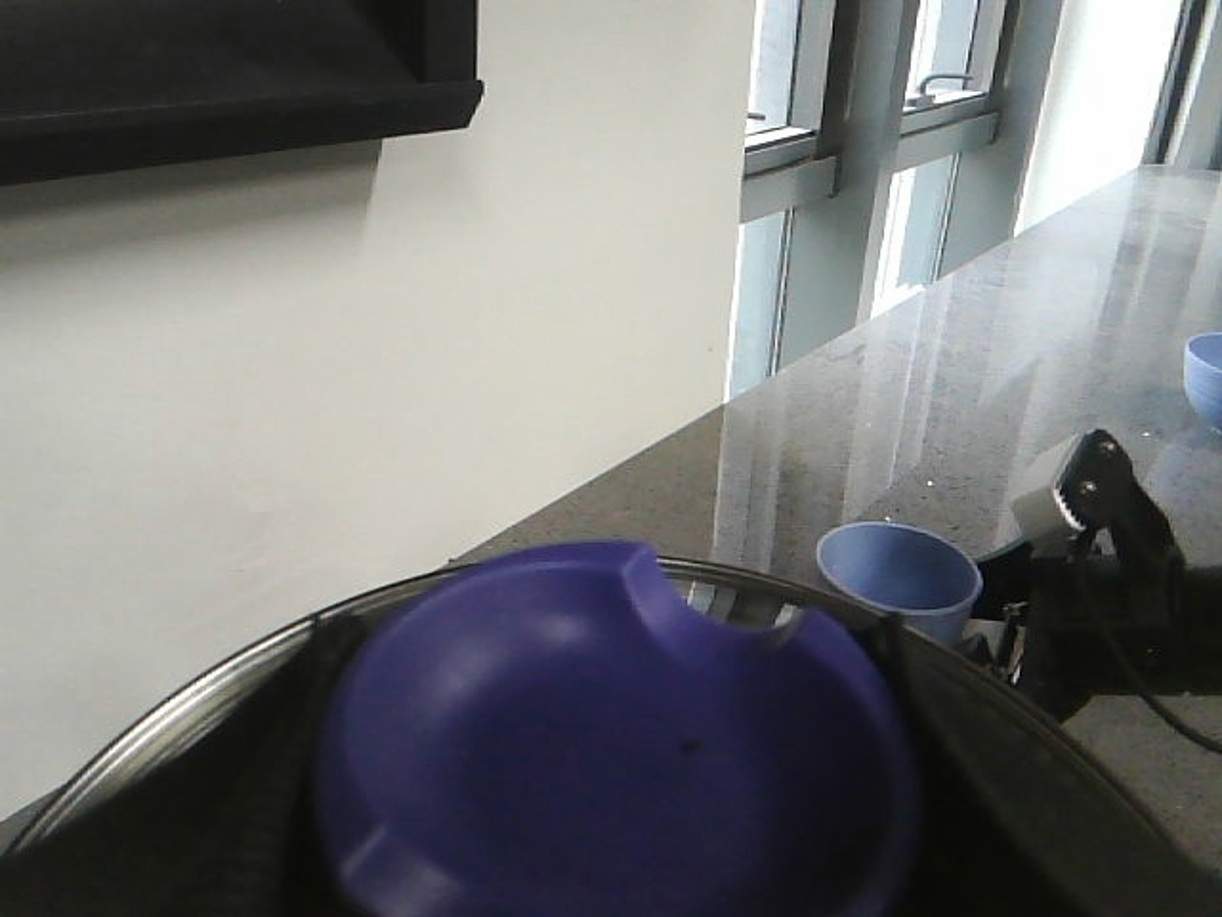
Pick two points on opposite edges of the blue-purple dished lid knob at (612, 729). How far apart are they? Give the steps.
Real size ~ 5.0 cm
Endpoints: (323, 729), (902, 729)
Size in the image = 902 - 323 = 579 px
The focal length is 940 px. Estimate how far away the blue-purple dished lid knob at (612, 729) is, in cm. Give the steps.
Distance = focal length * real size / size in the image = 940 * 5.0 / 579 = 8.1 cm
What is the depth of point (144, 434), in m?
0.453
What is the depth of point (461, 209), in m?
0.574
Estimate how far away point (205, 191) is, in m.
0.445
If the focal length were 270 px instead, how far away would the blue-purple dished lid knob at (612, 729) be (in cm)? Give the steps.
Distance = focal length * real size / size in the image = 270 * 5.0 / 579 = 2.3 cm
